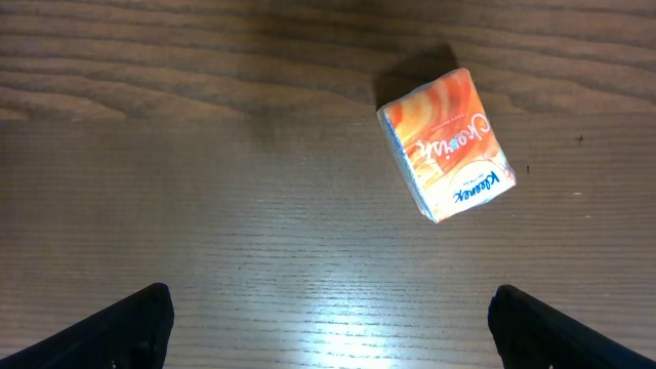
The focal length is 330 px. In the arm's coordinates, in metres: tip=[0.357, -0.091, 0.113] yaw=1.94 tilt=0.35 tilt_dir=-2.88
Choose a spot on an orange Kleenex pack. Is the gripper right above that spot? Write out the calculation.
Orange Kleenex pack: at (458, 173)
Where the gripper would land: (322, 217)
Gap right in the image ≈ 0.074 m
Gap up in the image ≈ 0.031 m
Image right, in the arm's axes = (cos(yaw), sin(yaw)) = (cos(1.94), sin(1.94)) = (-0.361, 0.933)
Image up, in the arm's axes = (-sin(yaw), cos(yaw)) = (-0.933, -0.361)
Move = gap right * image right + gap up * image up = 0.074 * (-0.361, 0.933) + 0.031 * (-0.933, -0.361) = (-0.056, 0.058) m
Goal = tip + move = (0.357, -0.091) + (-0.056, 0.058) = (0.301, -0.033) m
Distance to move = sqrt((-0.056)^2 + 0.058^2) = 0.081 m
Lined up (within 0.02 m)? 0.081 >= 0.02, so no
